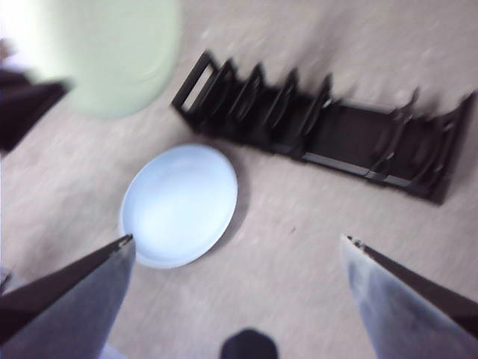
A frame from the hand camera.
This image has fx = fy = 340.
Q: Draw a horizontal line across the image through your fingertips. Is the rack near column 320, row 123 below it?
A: no
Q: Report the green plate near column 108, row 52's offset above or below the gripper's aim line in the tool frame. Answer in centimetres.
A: 6.7 centimetres up
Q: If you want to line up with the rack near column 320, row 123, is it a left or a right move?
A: right
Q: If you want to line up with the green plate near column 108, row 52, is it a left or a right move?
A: left
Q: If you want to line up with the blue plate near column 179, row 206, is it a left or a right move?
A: left
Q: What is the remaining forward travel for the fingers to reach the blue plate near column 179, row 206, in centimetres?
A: about 36.9 centimetres
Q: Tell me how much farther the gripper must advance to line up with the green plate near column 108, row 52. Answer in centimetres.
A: about 23.1 centimetres
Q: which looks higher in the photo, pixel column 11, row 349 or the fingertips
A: the fingertips
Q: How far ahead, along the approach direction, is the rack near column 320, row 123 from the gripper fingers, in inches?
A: about 15.3 inches
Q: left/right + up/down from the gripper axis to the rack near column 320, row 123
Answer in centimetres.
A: 11.5 centimetres right, 3.4 centimetres down
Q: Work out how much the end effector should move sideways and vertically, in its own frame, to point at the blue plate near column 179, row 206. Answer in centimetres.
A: 10.3 centimetres left, 16.3 centimetres down
